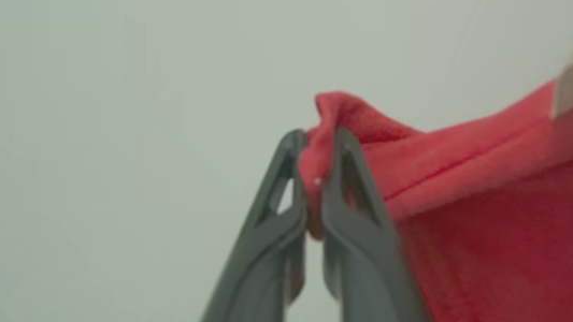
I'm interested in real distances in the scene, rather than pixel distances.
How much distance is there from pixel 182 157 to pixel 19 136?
16.5cm

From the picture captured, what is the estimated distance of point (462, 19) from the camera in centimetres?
50.0

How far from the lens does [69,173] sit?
20.79 inches

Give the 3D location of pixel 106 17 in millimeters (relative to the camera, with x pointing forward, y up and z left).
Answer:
(514, 143, 177)

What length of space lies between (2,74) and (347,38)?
346mm

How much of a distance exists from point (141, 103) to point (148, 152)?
5.0 centimetres

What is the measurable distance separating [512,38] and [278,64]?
23.4cm

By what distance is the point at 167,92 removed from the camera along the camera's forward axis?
20.38 inches

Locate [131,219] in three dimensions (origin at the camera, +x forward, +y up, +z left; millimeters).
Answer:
(528, -58, 153)

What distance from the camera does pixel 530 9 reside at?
0.498m

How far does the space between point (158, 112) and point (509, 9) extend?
1.188 ft

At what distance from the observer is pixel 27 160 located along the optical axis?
1.735 feet

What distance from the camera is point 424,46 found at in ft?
1.656

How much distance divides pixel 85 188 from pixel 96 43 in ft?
0.475

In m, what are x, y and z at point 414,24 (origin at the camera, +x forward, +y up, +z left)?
(0.502, 0.136, -0.127)

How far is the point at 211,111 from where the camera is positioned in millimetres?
517

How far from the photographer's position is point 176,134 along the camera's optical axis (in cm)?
52.0

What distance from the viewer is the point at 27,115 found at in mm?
526
